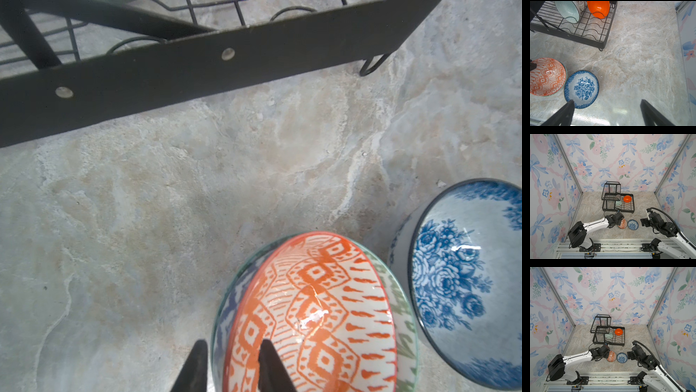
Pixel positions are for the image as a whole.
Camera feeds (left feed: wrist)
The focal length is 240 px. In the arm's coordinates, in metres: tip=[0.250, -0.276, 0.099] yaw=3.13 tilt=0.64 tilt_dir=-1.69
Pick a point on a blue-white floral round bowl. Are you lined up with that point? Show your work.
Blue-white floral round bowl: at (490, 289)
Where the gripper would land if lowered straight down: (231, 352)
Gap right in the picture ≈ 0.204 m
Gap up in the picture ≈ 0.011 m
Picture right, in the arm's axes = (cos(yaw), sin(yaw)) = (cos(3.13), sin(3.13)) = (-1.000, 0.012)
Picture up, in the arm's axes = (-sin(yaw), cos(yaw)) = (-0.012, -1.000)
Move = gap right × picture right + gap up × picture up = 0.204 × (-1.000, 0.012) + 0.011 × (-0.012, -1.000) = (-0.204, -0.009) m
Target = tip + move = (0.250, -0.276) + (-0.204, -0.009) = (0.046, -0.285) m
Distance to move = √((-0.204)² + (-0.009)²) = 0.204 m
Lined up (within 0.02 m)? 0.204 ≥ 0.02, so no
